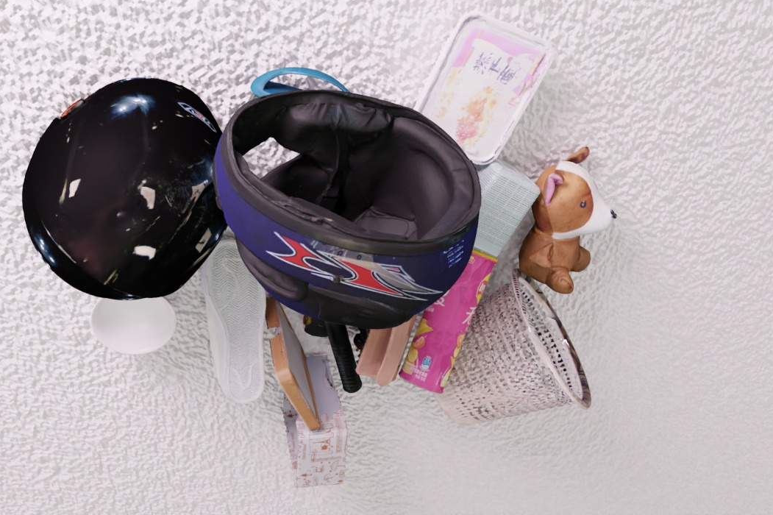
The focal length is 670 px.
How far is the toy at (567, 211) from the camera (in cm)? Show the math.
Edges: (588, 148), (519, 270)
Real size: about 20.0 cm
Apparent size = sqrt((588 - 519)^2 + (270 - 148)^2) = 140 px
Depth = focal length * real size / apparent size = 670 * 20.0 / 140 = 95.7 cm
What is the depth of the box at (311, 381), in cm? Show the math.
Edges: (272, 297), (307, 487)
Real size: about 29.3 cm
Apparent size = sqrt((307 - 272)^2 + (487 - 297)^2) = 193 px
Depth = focal length * real size / apparent size = 670 * 29.3 / 193 = 101.7 cm
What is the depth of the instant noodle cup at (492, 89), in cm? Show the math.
Edges: (542, 40), (473, 163)
Real size: about 18.0 cm
Apparent size = sqrt((542 - 473)^2 + (163 - 40)^2) = 141 px
Depth = focal length * real size / apparent size = 670 * 18.0 / 141 = 85.5 cm
